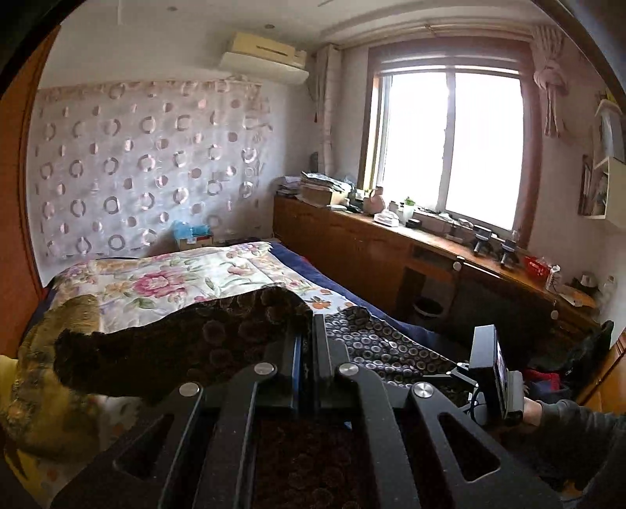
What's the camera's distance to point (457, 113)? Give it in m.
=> 1.3
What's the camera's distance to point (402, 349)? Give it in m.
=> 0.4
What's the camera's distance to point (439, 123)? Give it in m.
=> 1.5
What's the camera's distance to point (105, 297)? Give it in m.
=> 0.7
